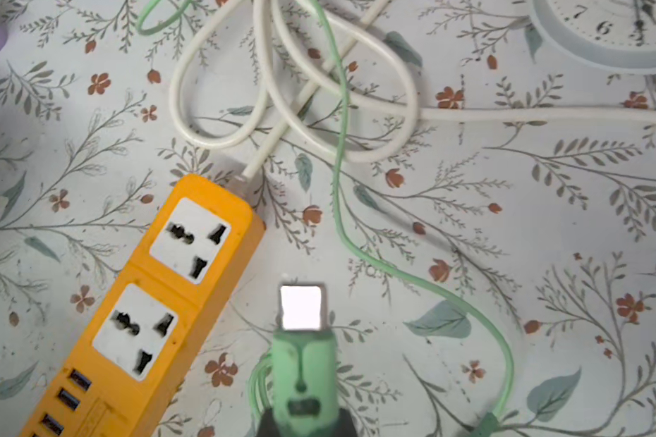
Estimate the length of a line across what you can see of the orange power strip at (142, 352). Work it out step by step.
True size ≈ 5.5 cm
Opposite edges: (91, 320), (182, 377)
Size in pixels = √((182 - 91)² + (377 - 320)²) = 107 px
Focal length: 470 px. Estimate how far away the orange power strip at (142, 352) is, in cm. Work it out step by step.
Distance from the camera = focal length · true size / size in pixels = 470 · 5.5 / 107 = 24.2 cm
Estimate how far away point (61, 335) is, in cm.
27.4
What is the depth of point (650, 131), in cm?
27.9
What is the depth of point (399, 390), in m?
0.246
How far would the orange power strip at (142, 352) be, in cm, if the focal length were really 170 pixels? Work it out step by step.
Distance from the camera = focal length · true size / size in pixels = 170 · 5.5 / 107 = 8.7 cm
